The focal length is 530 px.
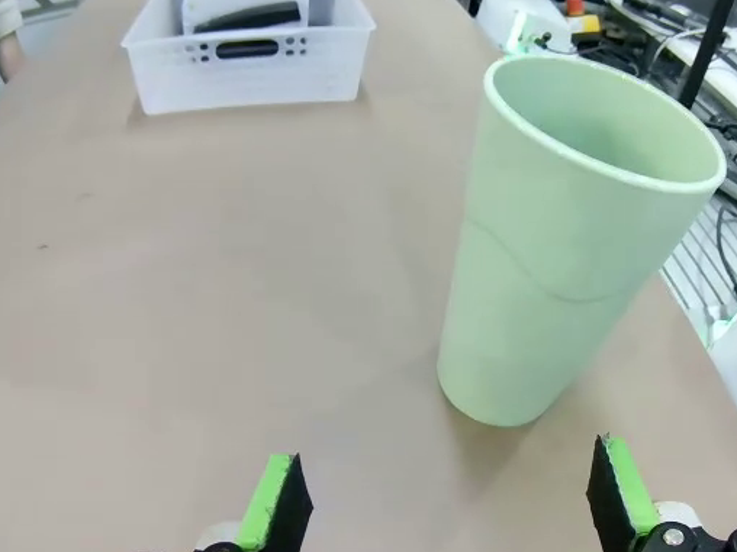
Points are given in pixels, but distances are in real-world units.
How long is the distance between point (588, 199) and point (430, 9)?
0.651 m

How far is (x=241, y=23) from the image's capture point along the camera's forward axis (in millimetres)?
490

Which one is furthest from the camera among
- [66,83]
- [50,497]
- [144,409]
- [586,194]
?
[66,83]

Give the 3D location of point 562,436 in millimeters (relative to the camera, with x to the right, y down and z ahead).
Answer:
(97, 81, 244)

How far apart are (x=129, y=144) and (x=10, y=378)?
0.225 metres

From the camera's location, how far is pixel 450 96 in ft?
1.617

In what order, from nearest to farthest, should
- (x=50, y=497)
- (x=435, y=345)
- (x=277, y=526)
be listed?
(x=277, y=526), (x=50, y=497), (x=435, y=345)

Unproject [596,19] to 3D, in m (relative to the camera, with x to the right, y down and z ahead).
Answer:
(0.479, -0.559, 0.963)

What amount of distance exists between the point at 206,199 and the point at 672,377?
12.80 inches

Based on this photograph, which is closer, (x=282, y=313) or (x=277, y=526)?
(x=277, y=526)

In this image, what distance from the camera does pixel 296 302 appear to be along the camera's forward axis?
29.5 centimetres

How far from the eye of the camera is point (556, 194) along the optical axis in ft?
0.462

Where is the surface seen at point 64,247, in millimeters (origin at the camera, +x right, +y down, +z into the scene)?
(-204, -21, 313)

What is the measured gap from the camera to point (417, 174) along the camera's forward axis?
1.277 ft

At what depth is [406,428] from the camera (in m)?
0.244

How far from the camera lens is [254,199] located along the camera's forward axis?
0.355m

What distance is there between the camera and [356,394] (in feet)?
0.840

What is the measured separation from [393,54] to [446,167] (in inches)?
8.75

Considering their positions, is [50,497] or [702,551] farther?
[50,497]

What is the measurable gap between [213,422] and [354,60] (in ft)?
1.061

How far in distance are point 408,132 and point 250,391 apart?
26.8cm

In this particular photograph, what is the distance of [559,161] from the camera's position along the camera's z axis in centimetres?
13.3

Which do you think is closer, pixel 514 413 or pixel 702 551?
pixel 702 551
